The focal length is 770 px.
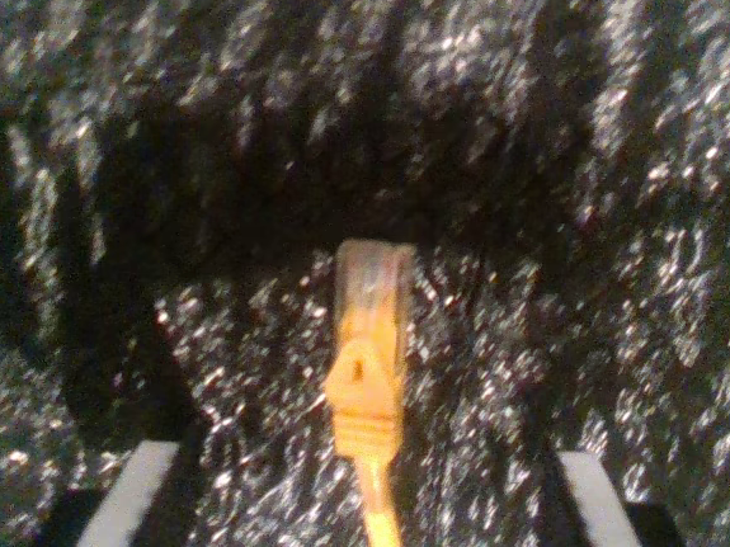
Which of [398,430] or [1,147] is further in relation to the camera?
[398,430]

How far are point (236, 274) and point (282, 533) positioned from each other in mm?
57

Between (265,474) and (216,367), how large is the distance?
0.083ft

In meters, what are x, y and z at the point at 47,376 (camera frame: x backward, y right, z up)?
(-0.133, -0.054, -0.018)

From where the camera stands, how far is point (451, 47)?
0.388ft

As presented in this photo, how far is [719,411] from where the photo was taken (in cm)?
15.6

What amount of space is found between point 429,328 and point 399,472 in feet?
0.11

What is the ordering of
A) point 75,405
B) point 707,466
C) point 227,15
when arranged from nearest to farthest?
1. point 227,15
2. point 75,405
3. point 707,466

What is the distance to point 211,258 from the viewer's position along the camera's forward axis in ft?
0.42

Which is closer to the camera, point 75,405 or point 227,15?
point 227,15

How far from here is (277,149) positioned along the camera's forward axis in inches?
4.79

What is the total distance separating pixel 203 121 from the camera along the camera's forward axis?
0.12 m

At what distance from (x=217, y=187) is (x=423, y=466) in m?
0.07

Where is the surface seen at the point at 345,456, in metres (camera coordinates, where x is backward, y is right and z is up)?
(-0.149, -0.004, -0.035)

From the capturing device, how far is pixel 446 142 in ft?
0.41

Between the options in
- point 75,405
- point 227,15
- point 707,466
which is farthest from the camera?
point 707,466

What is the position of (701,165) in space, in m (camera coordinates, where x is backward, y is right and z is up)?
(-0.132, 0.057, 0.018)

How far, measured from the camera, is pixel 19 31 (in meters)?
0.11

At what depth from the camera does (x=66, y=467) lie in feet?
0.46

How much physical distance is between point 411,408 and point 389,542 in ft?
0.10

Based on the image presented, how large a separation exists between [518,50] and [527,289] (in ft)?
0.14

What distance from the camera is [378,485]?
0.492 ft

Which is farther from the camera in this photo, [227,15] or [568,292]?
[568,292]
